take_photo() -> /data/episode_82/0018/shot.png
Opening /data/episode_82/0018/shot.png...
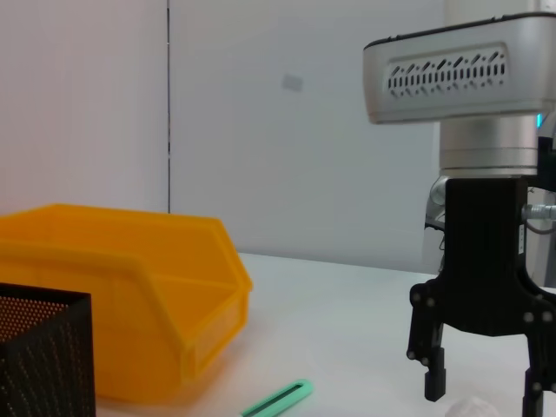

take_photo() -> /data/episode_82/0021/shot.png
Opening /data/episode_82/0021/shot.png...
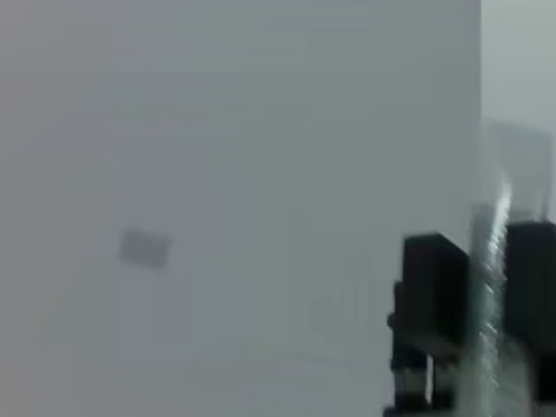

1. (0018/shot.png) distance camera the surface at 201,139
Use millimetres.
Roughly 830 mm.
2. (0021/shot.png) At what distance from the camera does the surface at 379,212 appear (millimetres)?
Roughly 732 mm.
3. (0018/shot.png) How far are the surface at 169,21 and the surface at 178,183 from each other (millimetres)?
Roughly 247 mm.
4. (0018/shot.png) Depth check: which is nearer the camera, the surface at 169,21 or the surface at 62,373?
The surface at 62,373.
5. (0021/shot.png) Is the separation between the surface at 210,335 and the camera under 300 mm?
Nope.
